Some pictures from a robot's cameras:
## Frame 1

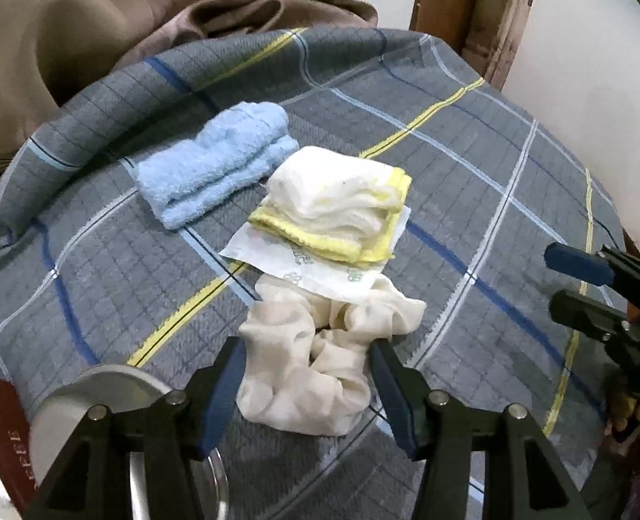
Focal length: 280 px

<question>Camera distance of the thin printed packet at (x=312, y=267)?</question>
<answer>~13.4cm</answer>
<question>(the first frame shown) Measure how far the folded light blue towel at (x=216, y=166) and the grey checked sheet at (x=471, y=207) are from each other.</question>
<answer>~18.4cm</answer>
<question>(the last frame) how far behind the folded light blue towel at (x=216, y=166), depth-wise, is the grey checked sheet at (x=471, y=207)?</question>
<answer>~3.1cm</answer>
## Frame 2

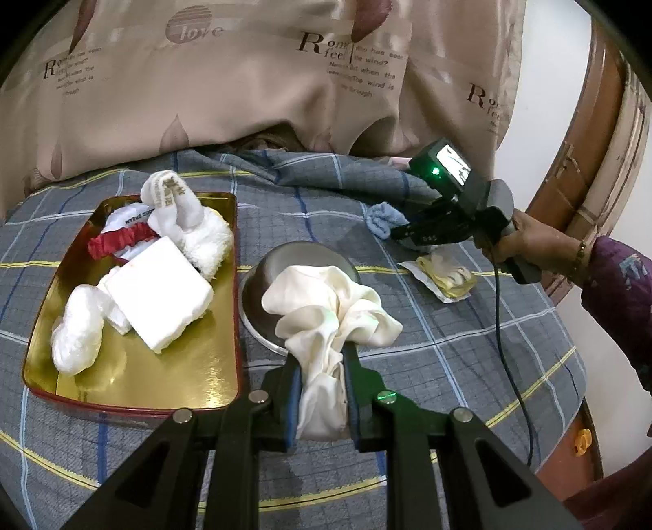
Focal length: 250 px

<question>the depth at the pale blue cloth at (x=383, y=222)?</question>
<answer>~35.0cm</answer>
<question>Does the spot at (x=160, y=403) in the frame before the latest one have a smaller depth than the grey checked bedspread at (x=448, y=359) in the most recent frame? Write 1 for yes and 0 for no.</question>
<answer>1</answer>
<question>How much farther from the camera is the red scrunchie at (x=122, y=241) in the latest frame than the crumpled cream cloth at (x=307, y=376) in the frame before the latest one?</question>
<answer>7.9cm</answer>
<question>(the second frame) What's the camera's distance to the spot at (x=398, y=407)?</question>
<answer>~7.2cm</answer>
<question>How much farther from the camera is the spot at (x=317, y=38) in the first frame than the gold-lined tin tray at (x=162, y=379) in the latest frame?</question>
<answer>4.8cm</answer>
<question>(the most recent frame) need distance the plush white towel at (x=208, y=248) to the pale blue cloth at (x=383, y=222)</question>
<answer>~24.6cm</answer>
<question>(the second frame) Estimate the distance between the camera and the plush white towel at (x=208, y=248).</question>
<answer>~20.8cm</answer>
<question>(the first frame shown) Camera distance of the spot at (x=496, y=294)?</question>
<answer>~15.6cm</answer>
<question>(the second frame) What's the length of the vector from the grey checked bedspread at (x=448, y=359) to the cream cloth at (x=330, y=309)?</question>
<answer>~18.4cm</answer>
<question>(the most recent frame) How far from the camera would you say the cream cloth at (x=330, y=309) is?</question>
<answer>~12.3cm</answer>
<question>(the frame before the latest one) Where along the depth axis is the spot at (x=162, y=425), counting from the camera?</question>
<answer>~5.8cm</answer>
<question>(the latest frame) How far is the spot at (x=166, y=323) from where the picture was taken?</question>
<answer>~15.7cm</answer>
